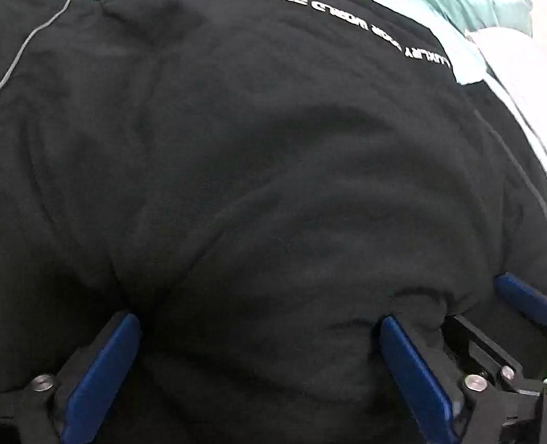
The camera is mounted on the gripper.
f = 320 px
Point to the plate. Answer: I don't see a plate.
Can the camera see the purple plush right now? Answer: No.
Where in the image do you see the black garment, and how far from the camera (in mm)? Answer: column 250, row 193, 99 mm
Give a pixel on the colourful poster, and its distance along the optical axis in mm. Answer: There isn't a colourful poster in this view.
